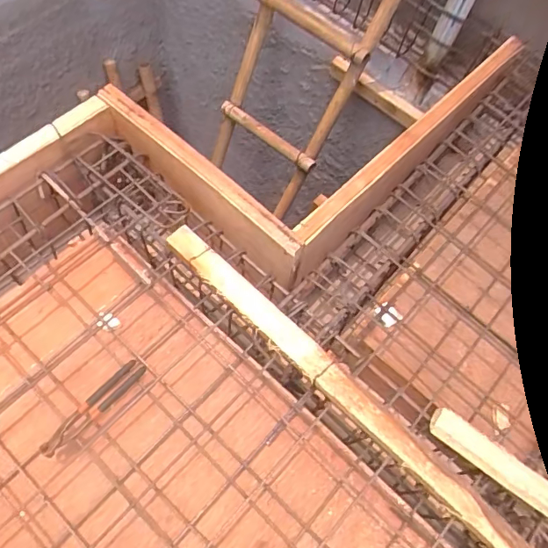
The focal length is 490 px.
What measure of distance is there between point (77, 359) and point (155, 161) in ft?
1.667

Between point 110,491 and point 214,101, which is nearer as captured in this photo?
point 110,491

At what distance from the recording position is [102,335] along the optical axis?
1.052 metres

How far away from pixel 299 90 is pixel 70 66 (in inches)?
41.57

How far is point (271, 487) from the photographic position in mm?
958

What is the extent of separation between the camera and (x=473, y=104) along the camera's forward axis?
1438mm

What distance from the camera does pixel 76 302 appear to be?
1073 mm

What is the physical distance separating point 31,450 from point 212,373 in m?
0.375

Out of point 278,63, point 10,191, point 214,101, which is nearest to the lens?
point 10,191

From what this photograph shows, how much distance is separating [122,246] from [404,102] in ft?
4.207

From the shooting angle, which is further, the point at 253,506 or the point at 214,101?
the point at 214,101

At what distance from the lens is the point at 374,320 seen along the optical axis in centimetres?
113.4

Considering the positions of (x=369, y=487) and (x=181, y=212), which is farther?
(x=181, y=212)

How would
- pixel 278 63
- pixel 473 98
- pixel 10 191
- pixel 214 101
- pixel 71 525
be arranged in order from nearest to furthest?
pixel 71 525 < pixel 10 191 < pixel 473 98 < pixel 278 63 < pixel 214 101

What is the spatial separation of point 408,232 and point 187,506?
874 millimetres

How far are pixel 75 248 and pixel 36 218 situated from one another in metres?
0.114

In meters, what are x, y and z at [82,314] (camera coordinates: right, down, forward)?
(-0.413, 0.088, 1.064)

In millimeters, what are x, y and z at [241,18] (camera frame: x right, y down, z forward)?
(-143, -1112, 2147)

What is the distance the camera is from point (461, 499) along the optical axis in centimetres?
86.7

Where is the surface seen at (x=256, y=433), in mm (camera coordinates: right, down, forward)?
(-35, 322, 998)

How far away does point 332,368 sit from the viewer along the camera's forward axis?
38.20 inches

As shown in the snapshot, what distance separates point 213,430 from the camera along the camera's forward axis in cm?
99.4

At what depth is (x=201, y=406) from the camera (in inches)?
40.00
